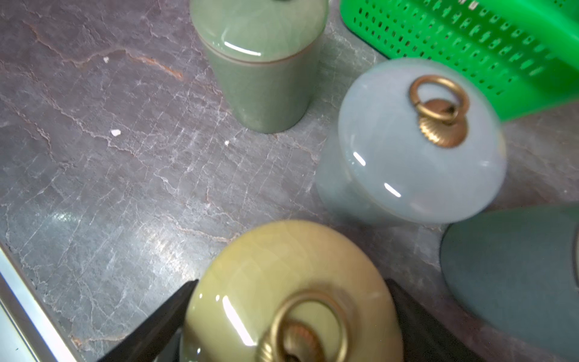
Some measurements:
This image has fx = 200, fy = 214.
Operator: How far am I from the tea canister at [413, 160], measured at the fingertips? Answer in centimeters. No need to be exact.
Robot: 8
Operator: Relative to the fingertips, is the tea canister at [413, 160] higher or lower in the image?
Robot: higher
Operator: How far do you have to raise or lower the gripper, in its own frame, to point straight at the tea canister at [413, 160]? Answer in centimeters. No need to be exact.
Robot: up: 6
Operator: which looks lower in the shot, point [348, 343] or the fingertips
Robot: point [348, 343]
